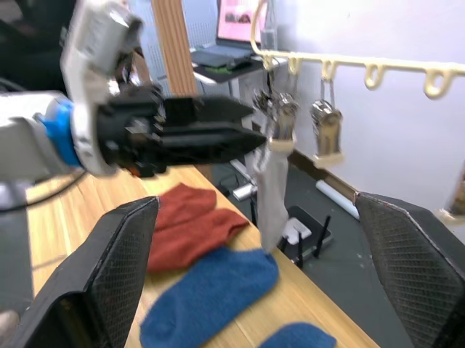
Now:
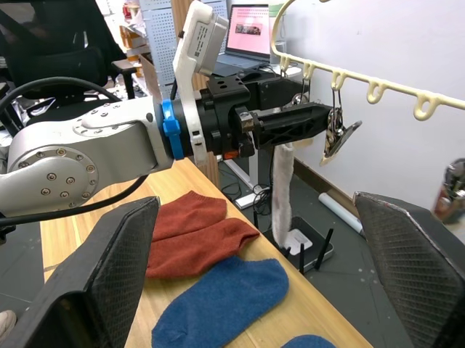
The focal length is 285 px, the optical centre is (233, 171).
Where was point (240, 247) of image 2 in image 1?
[229, 237]
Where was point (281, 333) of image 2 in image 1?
[271, 322]
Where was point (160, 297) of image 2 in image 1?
[149, 291]
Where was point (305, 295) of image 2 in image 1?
[295, 282]
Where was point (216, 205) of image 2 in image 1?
[206, 196]
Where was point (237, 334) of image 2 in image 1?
[227, 324]
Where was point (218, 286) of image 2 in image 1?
[207, 277]
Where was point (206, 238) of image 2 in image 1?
[195, 230]
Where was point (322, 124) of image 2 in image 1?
moved
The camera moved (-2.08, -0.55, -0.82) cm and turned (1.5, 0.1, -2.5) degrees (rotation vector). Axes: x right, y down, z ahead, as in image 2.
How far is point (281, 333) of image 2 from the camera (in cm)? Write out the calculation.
Match in image 1: (271, 322)
Lens distortion: small
Without the rotation = (271, 322) rotated by (-1.5, -0.1, 2.5) degrees = (264, 333)
Parallax in x = 264 - 281 = -17 px
Pixels from centre = 264 - 233 = 31 px
Depth = (focal length × move right - pixels from centre × move ahead) / parallax = (285 × (-2.08) - 31 × (-0.82)) / (-17) = (-592.8 - (-25.42)) / (-17) = -567.38 / (-17) = 33.4 cm
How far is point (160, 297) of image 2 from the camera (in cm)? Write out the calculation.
Match in image 1: (149, 291)
Lens distortion: small
Without the rotation = (149, 291) rotated by (-1.5, -0.1, 2.5) degrees = (142, 296)
Parallax in x = 142 - 160 = -18 px
Pixels from centre = 142 - 233 = -91 px
Depth = (focal length × move right - pixels from centre × move ahead) / parallax = (285 × (-2.08) - (-91) × (-0.82)) / (-18) = (-592.8 - 74.62) / (-18) = -667.42 / (-18) = 37.1 cm
